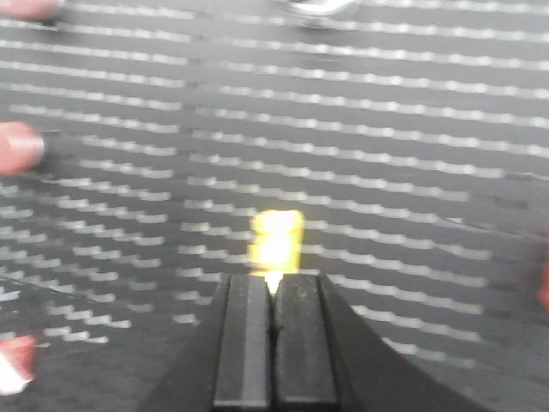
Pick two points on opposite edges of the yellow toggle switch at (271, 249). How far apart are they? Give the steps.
Physical size ≈ 3.7 cm
Endpoints: (249, 247), (301, 252)
Apparent size = √((301 − 249)² + (252 − 247)²) = 52 px
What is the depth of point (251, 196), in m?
0.294
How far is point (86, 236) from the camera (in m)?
0.327
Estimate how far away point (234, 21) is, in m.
0.297
